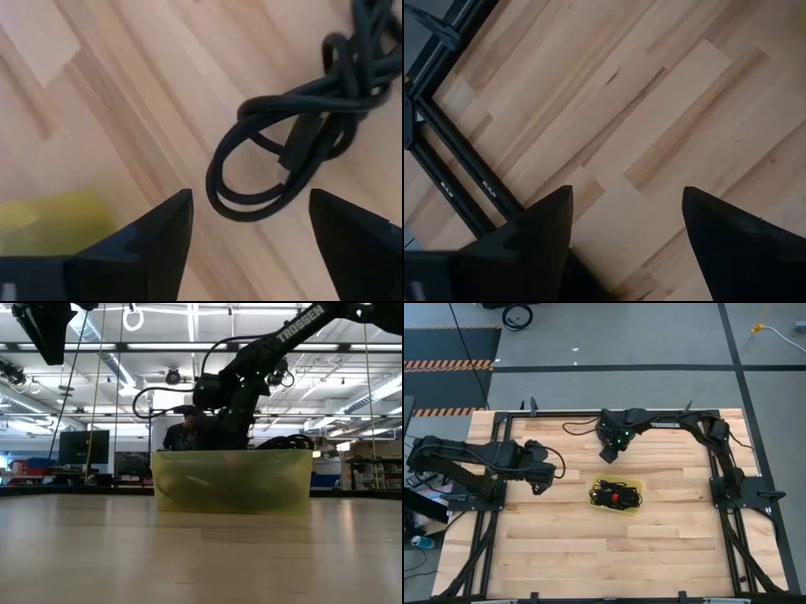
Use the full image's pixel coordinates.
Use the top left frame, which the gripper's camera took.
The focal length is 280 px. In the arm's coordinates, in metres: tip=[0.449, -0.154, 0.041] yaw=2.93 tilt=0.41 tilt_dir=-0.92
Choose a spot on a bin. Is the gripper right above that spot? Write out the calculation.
Bin: pixel (47, 219)
Spot straight below the gripper: (271, 181)
Offset right in the image ~ -0.107 m
Offset up in the image ~ -0.020 m
Image right, in the arm's axes = (cos(yaw), sin(yaw)) = (cos(2.93), sin(2.93)) = (-0.978, 0.210)
Image up, in the arm's axes = (-sin(yaw), cos(yaw)) = (-0.210, -0.978)
Move = offset right * image right + offset up * image up = -0.107 * (-0.978, 0.210) + (-0.020) * (-0.210, -0.978) = (0.109, -0.003) m
Goal = tip + move = (0.449, -0.154) + (0.109, -0.003) = (0.558, -0.157) m
Distance to move = sqrt(0.109**2 + (-0.003)**2) = 0.109 m
Lined up (within 0.02 m)? 0.109 >= 0.02, so no
